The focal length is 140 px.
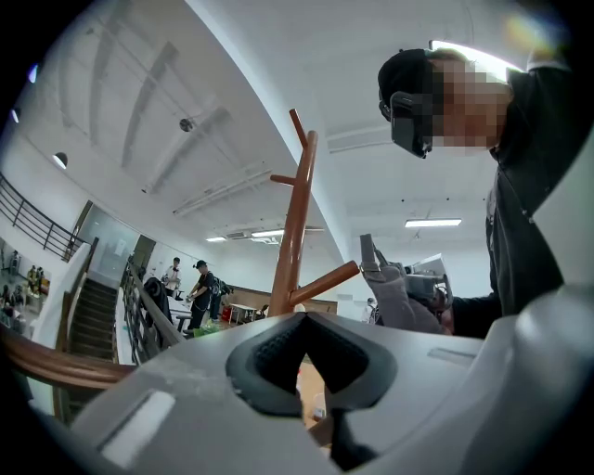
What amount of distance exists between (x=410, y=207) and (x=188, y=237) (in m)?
7.285

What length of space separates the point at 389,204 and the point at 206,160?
418.5 centimetres

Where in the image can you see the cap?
(393,293)

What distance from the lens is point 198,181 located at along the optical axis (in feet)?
9.659

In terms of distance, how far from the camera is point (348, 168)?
237.9 cm

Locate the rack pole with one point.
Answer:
(294, 233)

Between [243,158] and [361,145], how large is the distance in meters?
2.095

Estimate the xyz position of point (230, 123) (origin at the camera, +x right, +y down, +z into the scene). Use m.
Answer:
(-1.099, -1.835, 1.750)

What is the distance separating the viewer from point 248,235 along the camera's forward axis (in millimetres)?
4024

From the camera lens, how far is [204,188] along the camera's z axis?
3.085 meters

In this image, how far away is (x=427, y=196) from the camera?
2422mm

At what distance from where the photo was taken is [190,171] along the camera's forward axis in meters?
2.656

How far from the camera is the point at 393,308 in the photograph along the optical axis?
0.130m

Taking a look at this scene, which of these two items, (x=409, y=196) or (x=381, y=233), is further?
(x=381, y=233)

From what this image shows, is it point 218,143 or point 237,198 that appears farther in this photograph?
point 237,198

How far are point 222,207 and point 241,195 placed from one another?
95.9 cm

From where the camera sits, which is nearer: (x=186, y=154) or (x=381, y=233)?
(x=186, y=154)

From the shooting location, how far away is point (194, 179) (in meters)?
2.884

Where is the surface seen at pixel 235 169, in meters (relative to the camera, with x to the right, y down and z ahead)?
(-1.318, -1.420, 2.581)

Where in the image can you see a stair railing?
(55, 363)
